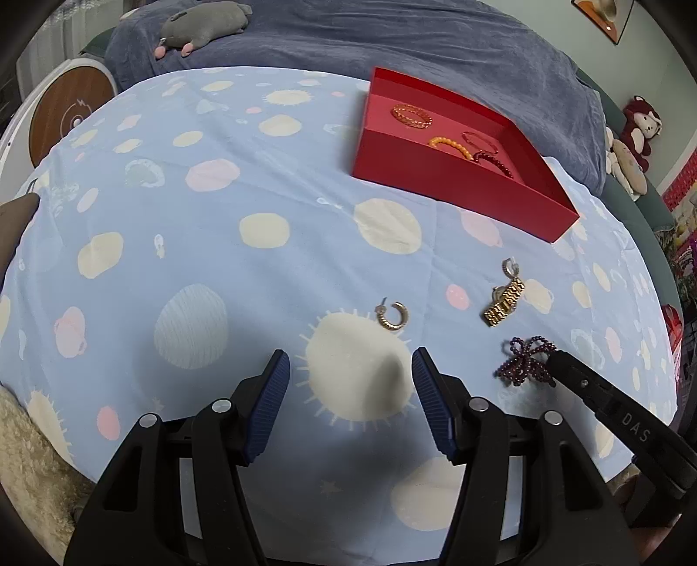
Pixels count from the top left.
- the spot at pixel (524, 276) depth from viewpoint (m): 0.200
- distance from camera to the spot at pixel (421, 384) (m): 0.105
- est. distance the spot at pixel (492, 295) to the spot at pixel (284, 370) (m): 0.155
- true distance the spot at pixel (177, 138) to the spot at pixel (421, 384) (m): 0.305
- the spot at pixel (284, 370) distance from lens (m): 0.114
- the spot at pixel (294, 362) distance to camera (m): 0.131
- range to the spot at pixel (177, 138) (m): 0.208
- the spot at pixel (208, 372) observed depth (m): 0.118
